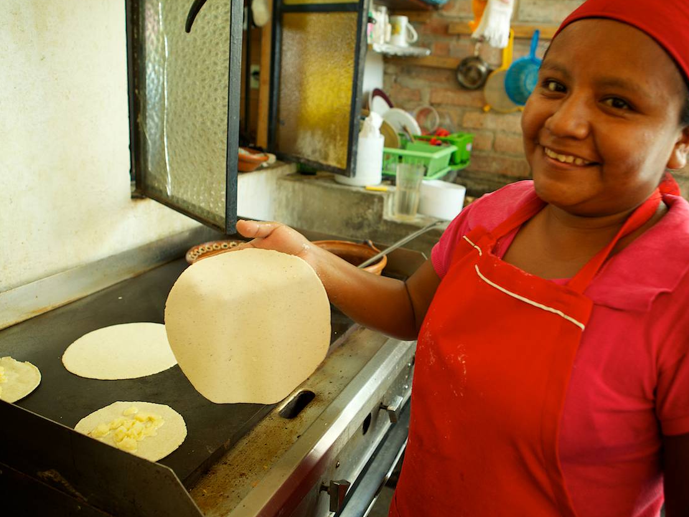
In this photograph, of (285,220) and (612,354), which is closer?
(612,354)

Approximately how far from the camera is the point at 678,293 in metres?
0.68

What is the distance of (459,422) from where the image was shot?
0.86 metres

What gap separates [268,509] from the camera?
2.81ft

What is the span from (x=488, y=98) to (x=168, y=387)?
3127 millimetres

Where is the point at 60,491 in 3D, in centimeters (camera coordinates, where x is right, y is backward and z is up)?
(-45, -87, -37)

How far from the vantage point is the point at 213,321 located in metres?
1.02

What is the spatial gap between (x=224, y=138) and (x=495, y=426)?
3.27ft

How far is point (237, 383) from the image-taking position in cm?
107

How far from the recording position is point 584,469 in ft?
2.49

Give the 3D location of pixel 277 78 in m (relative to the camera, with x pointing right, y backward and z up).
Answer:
(-0.33, -2.64, 0.89)

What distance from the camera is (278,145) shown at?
272 cm

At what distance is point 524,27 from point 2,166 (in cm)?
317

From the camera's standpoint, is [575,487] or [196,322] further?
[196,322]

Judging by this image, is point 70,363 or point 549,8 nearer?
point 70,363

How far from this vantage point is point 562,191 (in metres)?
0.77

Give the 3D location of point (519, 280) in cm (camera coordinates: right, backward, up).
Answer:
(28, -85, -4)

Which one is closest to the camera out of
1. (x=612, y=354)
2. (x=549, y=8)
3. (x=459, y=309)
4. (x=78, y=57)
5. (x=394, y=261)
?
(x=612, y=354)

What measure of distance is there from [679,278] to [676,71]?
0.89 feet

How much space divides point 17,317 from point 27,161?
40 cm

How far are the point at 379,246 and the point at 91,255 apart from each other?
3.10 ft

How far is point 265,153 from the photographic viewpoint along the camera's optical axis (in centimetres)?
262

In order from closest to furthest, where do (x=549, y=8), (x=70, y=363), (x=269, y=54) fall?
1. (x=70, y=363)
2. (x=269, y=54)
3. (x=549, y=8)
